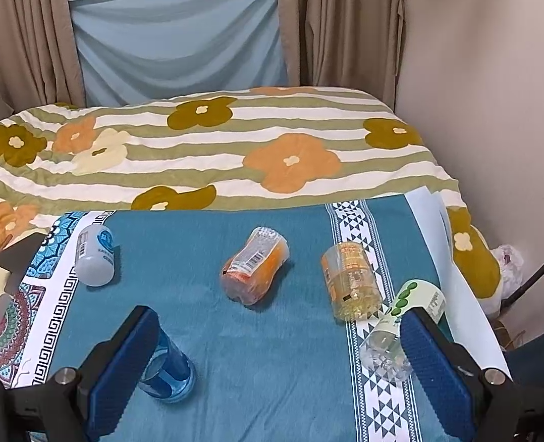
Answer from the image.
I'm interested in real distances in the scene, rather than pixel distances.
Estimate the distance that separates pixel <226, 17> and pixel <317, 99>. Around 66.2 centimeters
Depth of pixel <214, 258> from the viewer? Around 43.6 centimeters
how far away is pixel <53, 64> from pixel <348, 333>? Around 173.4 centimeters
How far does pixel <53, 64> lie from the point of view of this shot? Around 114.7 centimeters
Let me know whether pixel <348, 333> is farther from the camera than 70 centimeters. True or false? False
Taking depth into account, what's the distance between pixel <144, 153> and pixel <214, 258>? Around 70.7 centimeters
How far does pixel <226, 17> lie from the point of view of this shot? Around 128.6 centimeters
